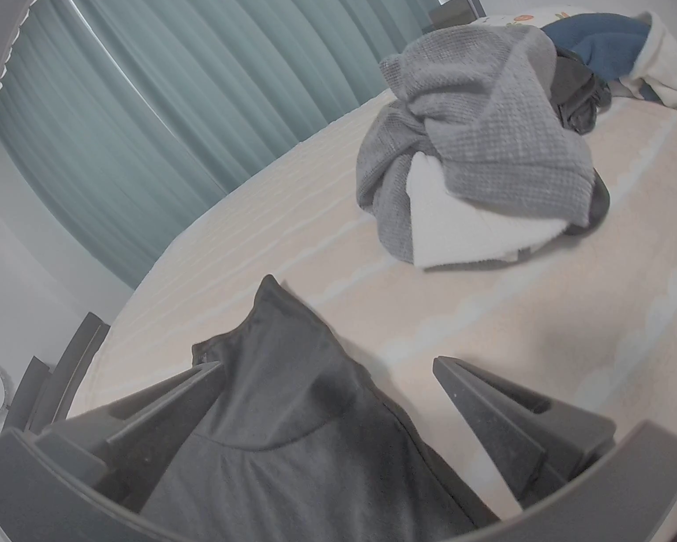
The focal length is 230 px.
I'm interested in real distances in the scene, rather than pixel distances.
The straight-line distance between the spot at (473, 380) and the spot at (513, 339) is 6 cm.
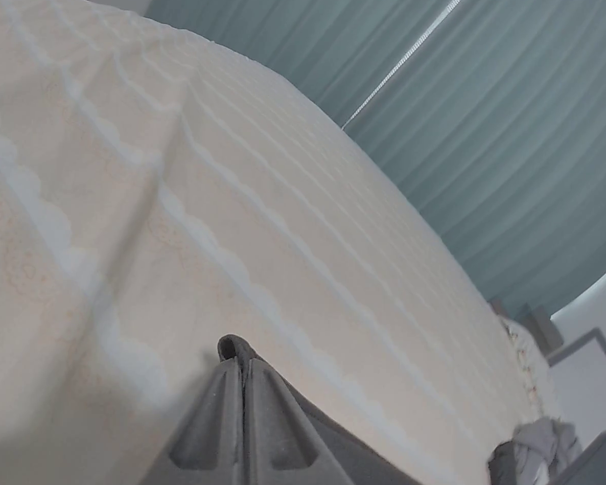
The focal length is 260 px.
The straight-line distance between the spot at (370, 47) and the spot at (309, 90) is 39 cm.
